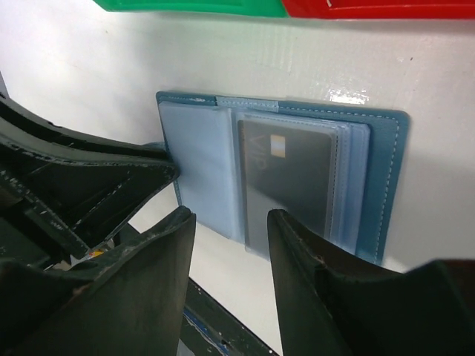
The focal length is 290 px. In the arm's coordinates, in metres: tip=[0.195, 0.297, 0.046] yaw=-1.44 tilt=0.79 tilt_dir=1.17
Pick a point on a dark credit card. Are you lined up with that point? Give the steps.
Dark credit card: at (293, 174)
Spot straight below the gripper: (262, 191)
Error right in the picture ≈ 0.019 m
Error up in the picture ≈ 0.018 m
Picture right, in the arm's axes = (cos(yaw), sin(yaw)) = (cos(-1.44), sin(-1.44)) = (0.130, -0.991)
Picture up, in the arm's axes = (-sin(yaw), cos(yaw)) = (0.991, 0.130)
Move = error right · picture right + error up · picture up = 0.019 · (0.130, -0.991) + 0.018 · (0.991, 0.130) = (0.020, -0.016) m
Goal = tip + move = (0.195, 0.297) + (0.020, -0.016) = (0.215, 0.281) m
Length of the move = √(0.020² + (-0.016)²) = 0.026 m
Lined up (within 0.02 m)? 0.026 ≥ 0.02, so no
